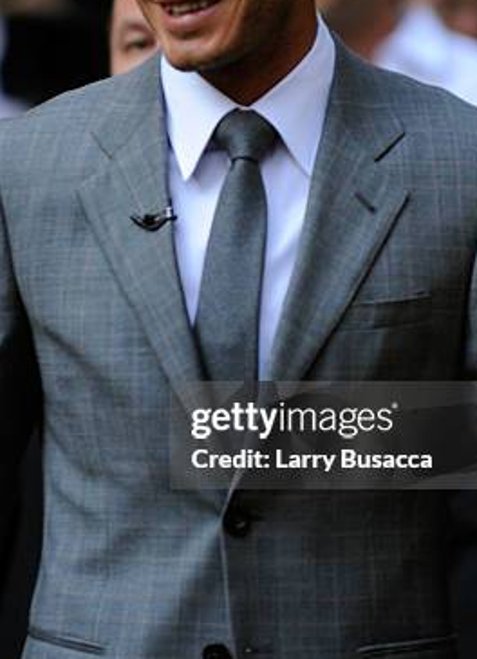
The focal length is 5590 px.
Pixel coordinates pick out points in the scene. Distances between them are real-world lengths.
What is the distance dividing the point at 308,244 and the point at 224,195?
0.18 meters

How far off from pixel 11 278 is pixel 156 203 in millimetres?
245

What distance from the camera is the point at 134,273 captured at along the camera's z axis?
7.73 meters

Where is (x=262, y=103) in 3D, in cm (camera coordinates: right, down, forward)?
(3, -32, 797)

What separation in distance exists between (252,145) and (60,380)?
17.1 inches

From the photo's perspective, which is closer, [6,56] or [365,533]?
[365,533]

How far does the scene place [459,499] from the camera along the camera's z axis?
9006 millimetres

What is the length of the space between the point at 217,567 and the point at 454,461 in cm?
48

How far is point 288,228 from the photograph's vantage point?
25.8 ft

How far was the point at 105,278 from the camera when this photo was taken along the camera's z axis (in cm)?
779

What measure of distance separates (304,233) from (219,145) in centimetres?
28

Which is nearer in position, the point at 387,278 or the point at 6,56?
the point at 387,278

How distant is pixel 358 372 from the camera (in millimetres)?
7604

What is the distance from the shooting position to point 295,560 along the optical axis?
763 centimetres

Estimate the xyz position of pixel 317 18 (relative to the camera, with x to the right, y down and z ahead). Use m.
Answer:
(0.11, -0.45, 8.17)

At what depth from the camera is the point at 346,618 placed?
765cm

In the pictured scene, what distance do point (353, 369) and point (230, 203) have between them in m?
0.36

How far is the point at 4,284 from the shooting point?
792cm

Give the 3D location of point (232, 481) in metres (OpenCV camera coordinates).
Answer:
(-0.01, 0.21, 7.61)

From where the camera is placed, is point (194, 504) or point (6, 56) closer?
point (194, 504)

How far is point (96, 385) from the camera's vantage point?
25.2ft
